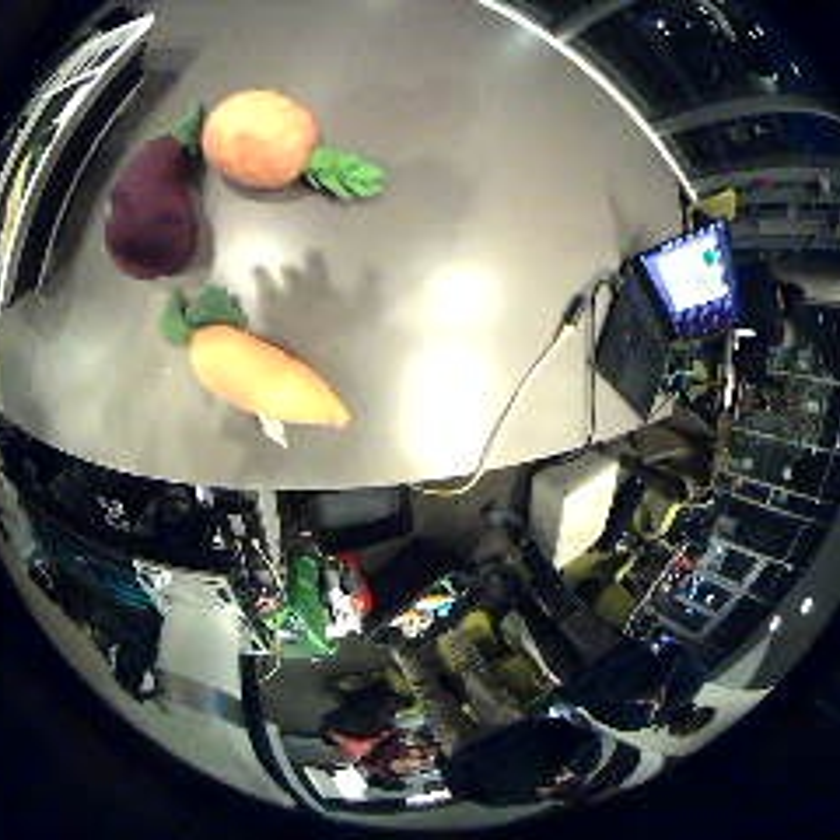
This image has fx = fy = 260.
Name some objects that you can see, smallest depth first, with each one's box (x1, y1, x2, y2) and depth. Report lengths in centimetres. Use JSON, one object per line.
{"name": "orange carrot", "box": [189, 326, 350, 427], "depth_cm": 17.5}
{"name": "white box", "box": [528, 452, 620, 567], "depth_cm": 107.1}
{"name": "yellow chair", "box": [560, 550, 609, 588], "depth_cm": 172.1}

